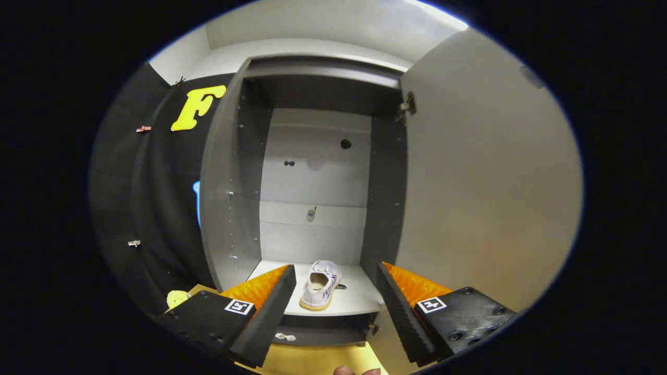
Where along the depth axis is the cabinet seen at (229,198), counting from the camera (inches)? Tell me briefly.
Answer:
Roughly 11 inches.
Which is the more distant of point (377,207) and the bottom shelf seen at (354,299)? Tell me briefly.
Answer:
Looks like point (377,207).
Check which of point (337,195) and point (328,92) is farther from the camera. Tell me briefly.
Answer:
Point (337,195) is more distant.
What's the camera depth reading for point (270,138) (inches)? Tell me briefly.
Answer:
The camera is 19 inches from point (270,138).
Point (311,240) is how far from the camera (inches)? Tell me briefly.
Answer:
That's 20 inches.
So is point (247,155) further from the camera than 8 inches, would you say? Yes or no?
Answer:
yes
